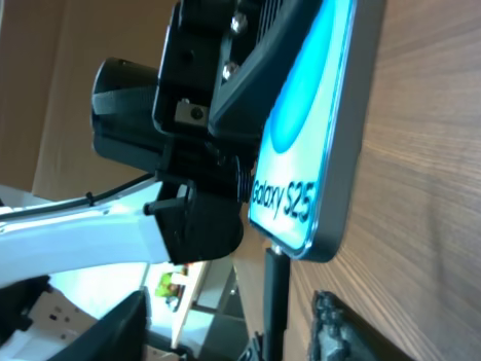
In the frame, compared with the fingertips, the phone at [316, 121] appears higher.
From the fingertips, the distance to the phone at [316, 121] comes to 2 inches.
